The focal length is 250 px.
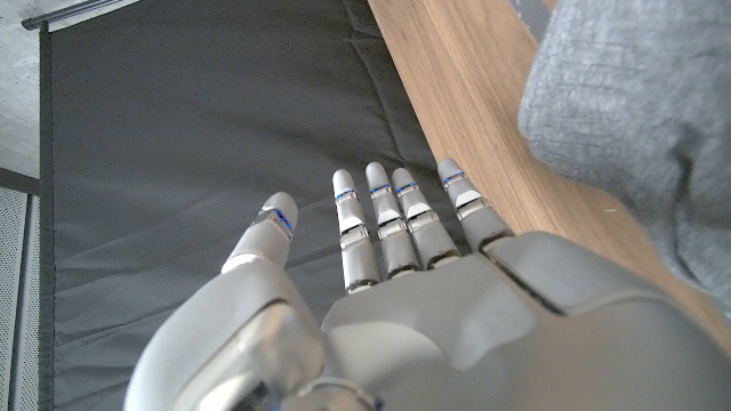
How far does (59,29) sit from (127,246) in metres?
0.619

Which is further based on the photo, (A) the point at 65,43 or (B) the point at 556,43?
(A) the point at 65,43

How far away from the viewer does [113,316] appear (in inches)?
19.00

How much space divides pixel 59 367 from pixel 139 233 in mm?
262

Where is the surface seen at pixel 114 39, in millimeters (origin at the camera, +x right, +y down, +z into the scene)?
(-608, -393, 630)

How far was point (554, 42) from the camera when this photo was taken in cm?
10.1

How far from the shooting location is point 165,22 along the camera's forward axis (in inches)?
24.27

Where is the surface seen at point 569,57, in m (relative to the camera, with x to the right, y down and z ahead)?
(0.080, -0.054, 0.097)

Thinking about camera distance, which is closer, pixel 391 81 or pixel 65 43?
pixel 391 81

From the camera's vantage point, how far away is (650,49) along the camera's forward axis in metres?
0.079

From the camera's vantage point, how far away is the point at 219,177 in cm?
50.6

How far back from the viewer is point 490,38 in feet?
0.710

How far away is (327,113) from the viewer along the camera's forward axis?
496 mm

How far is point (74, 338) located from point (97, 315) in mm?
57

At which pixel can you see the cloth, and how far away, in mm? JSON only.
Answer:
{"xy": [640, 114], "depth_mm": 88}

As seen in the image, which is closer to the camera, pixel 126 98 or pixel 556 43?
pixel 556 43

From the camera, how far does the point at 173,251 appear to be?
490mm

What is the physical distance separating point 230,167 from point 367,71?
32.3cm
